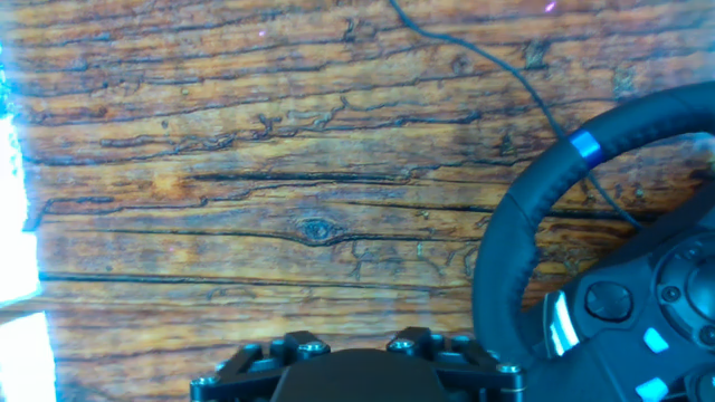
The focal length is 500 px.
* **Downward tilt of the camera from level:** 84°
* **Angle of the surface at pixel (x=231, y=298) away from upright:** 90°
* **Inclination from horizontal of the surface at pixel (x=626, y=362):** 41°
